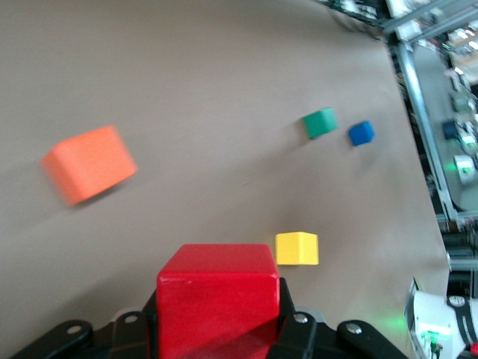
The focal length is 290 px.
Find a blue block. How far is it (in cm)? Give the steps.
Location: (361, 132)
Edges: (349, 137), (373, 129)
Size in pixels = √((373 - 349)² + (137 - 129)²) = 25 px
Physical size ≈ 6.8 cm
Depth = focal length · physical size / size in pixels = 290 · 6.8 / 25 = 78.9 cm
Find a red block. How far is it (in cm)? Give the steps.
Location: (218, 291)
Edges: (157, 301), (278, 301)
Size in pixels = 278 - 157 = 121 px
Physical size ≈ 4.9 cm
Depth = focal length · physical size / size in pixels = 290 · 4.9 / 121 = 11.7 cm
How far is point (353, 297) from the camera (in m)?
0.648
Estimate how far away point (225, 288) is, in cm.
11.5
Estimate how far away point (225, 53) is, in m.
0.488
